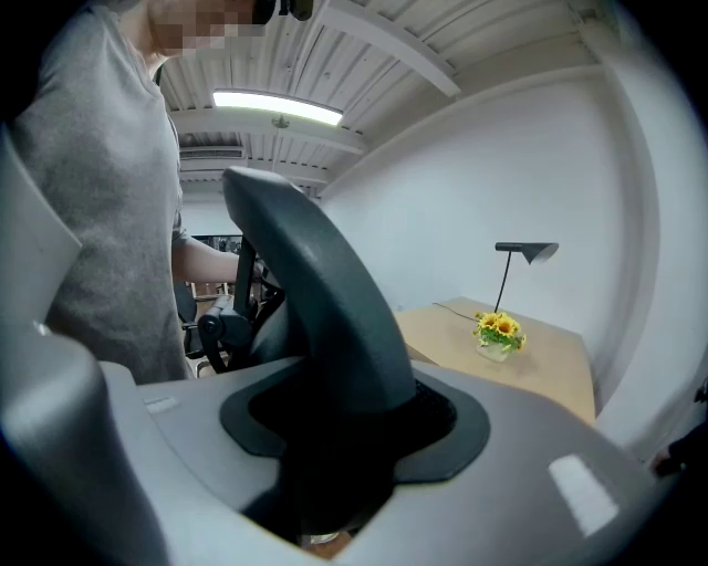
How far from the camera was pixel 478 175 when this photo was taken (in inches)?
42.79

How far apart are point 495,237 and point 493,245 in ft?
0.23

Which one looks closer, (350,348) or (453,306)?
(350,348)

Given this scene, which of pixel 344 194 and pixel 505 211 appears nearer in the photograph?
pixel 505 211

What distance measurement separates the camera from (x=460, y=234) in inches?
52.29

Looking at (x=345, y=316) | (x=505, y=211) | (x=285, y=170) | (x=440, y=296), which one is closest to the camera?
(x=345, y=316)

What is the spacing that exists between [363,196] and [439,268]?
1815 mm

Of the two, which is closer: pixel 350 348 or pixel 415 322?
pixel 350 348

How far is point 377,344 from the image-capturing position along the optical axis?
70 mm

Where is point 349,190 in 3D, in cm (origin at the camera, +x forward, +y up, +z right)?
(304.4, 173.4, -14.3)

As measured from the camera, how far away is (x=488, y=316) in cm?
54.4

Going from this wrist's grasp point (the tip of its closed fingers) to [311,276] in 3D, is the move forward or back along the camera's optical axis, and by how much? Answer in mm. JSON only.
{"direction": "back", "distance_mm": 37}

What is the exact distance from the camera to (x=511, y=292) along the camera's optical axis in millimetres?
983

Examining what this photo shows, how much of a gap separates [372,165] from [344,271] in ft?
9.47

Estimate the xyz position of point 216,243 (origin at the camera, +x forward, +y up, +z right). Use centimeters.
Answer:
(386.0, 100.1, -395.4)

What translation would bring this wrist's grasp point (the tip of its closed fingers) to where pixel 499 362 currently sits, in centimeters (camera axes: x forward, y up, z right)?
(35.8, -25.2, 53.2)

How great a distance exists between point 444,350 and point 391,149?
8.091 ft

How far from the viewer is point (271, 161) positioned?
2946 mm

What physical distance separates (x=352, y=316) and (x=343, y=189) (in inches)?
145.27

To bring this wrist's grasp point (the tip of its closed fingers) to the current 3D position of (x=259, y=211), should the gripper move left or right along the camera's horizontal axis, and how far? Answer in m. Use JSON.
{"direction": "left", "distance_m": 0.039}

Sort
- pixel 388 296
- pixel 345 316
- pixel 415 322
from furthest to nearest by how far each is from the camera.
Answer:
pixel 388 296 → pixel 415 322 → pixel 345 316

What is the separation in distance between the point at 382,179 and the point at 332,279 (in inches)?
101.07

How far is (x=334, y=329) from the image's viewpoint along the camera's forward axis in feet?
0.23

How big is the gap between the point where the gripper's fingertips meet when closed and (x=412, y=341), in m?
0.63

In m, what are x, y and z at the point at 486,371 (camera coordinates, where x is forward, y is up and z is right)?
(0.430, -0.309, 0.431)

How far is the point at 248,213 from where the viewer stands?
2.84 inches

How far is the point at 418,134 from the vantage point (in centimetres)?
150.3
